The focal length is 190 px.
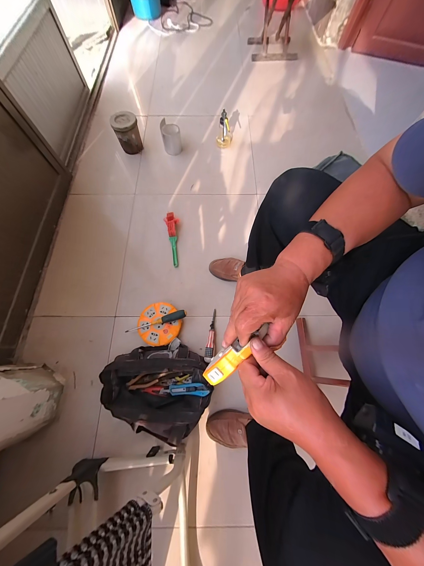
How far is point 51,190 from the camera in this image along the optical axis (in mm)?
833

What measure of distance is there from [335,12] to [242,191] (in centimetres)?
124.1

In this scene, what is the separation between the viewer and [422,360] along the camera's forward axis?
194 mm

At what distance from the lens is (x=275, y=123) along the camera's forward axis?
1.075 meters

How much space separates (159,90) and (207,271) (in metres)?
1.339

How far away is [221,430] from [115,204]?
99.5cm

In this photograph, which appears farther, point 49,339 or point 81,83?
point 81,83

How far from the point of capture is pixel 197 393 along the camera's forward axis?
22.77 inches

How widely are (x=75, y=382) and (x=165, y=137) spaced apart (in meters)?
1.120

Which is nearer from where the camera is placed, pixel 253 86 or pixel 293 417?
pixel 293 417

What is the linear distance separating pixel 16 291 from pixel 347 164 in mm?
1452

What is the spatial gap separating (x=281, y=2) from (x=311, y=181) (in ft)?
6.026

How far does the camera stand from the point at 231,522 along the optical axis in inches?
21.65

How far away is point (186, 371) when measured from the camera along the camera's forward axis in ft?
2.001

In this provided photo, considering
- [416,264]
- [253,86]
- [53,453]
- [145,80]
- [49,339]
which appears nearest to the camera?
[416,264]

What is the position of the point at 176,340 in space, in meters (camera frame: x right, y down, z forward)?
(-0.126, 0.207, 0.685)

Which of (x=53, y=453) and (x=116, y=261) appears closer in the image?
(x=53, y=453)

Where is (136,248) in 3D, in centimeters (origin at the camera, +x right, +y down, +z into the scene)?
(-33.5, -15.3, 84.7)

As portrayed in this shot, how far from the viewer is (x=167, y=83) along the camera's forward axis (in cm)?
123.2

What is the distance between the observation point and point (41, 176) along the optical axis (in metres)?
0.788

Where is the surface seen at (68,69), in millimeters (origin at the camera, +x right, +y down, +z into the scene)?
(-760, -1131, 1015)

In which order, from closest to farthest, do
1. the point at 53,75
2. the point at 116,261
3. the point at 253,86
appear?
the point at 116,261, the point at 53,75, the point at 253,86

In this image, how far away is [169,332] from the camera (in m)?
0.688
